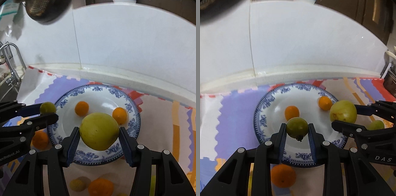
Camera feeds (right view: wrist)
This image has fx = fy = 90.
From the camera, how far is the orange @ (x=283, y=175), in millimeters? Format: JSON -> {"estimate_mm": 95}
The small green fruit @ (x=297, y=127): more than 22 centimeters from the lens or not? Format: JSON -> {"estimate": false}
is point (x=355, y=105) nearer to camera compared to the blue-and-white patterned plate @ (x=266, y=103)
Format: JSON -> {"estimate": true}
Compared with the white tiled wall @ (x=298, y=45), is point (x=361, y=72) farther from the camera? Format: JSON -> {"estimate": true}
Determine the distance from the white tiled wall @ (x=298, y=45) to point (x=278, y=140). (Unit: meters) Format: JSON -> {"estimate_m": 0.225}
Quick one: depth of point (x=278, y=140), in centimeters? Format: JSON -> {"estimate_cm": 8.0}
